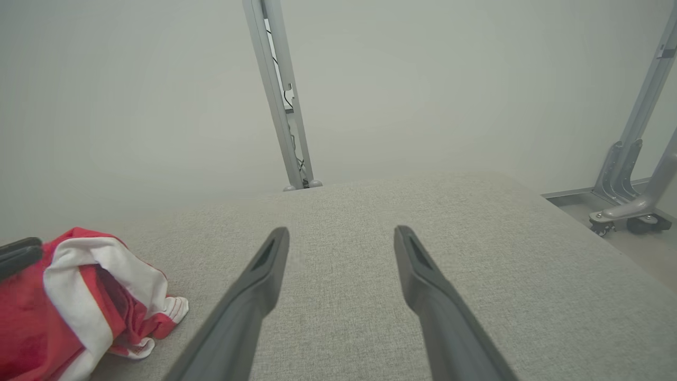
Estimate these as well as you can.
How much distance separates the camera from the garment near (x=80, y=296)? 6.7 in
What's the depth of the surface at (x=406, y=92) in this frame? 25.8 in
I'd like the distance from the camera to the surface at (x=415, y=22). 22.7 in
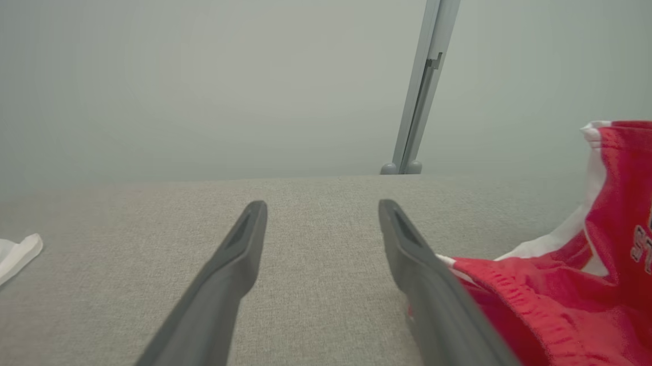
How much distance separates the camera from the metal post near (x=425, y=72)? 24.8 in
What's the depth of the surface at (x=225, y=313) in this frame? 2.7 in
I'd like the distance from the camera to the surface at (x=623, y=95). 29.0 in
